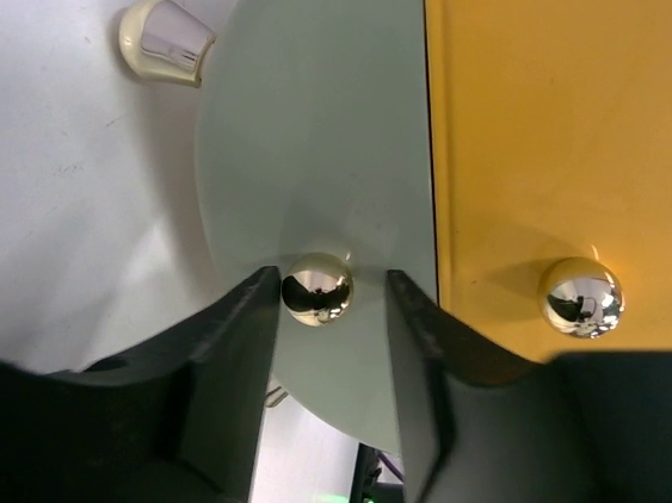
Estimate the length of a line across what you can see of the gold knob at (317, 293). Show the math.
Real span: about 2.3 cm
Edge pixels: (317, 253), (317, 325)
Span in pixels = 325 - 253 = 72 px
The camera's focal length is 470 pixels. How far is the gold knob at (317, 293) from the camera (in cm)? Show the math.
Depth = focal length * real span / span in pixels = 470 * 2.3 / 72 = 15.0 cm
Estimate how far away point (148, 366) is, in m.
0.071
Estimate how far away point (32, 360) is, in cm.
10.9
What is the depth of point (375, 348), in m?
0.166
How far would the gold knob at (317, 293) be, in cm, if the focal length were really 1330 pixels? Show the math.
Depth = focal length * real span / span in pixels = 1330 * 2.3 / 72 = 42.5 cm
